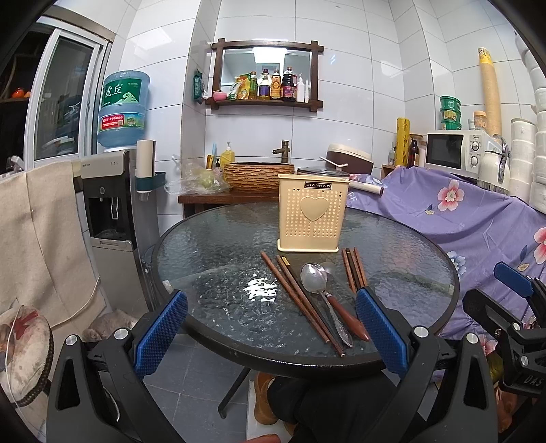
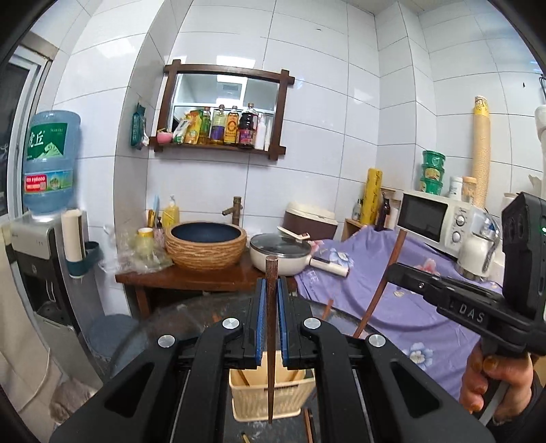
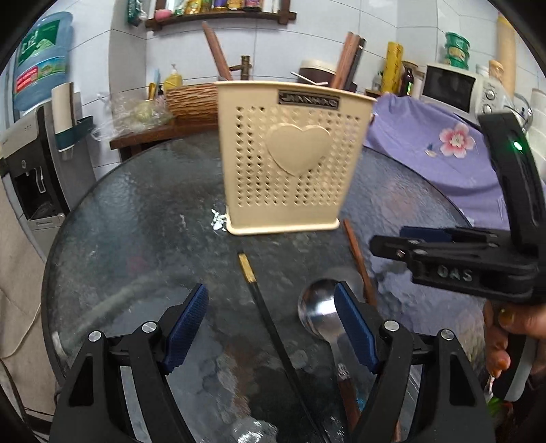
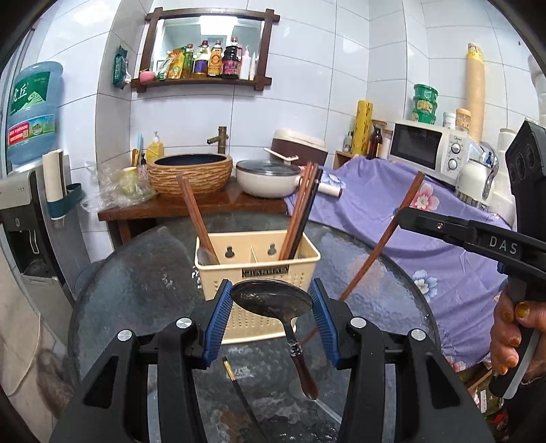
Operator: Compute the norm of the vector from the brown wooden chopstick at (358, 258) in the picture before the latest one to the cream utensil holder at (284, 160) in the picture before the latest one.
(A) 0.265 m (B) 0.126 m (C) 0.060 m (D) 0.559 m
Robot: (B)
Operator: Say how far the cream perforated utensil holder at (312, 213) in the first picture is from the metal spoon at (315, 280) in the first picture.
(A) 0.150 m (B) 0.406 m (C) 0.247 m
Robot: (A)
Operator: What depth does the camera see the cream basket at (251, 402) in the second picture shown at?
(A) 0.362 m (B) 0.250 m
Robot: (B)
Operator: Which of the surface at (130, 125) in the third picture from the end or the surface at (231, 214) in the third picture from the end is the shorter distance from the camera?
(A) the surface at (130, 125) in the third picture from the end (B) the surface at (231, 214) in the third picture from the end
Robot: (A)
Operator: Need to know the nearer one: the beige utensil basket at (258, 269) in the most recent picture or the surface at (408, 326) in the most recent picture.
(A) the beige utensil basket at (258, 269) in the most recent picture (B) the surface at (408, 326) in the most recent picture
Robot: (A)
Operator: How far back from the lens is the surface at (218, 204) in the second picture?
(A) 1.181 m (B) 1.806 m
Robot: (A)
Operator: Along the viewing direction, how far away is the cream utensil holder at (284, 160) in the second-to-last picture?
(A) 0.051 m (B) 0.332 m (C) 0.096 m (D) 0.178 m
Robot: (D)
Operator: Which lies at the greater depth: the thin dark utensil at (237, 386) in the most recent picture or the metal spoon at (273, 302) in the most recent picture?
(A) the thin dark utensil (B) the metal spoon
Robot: (A)
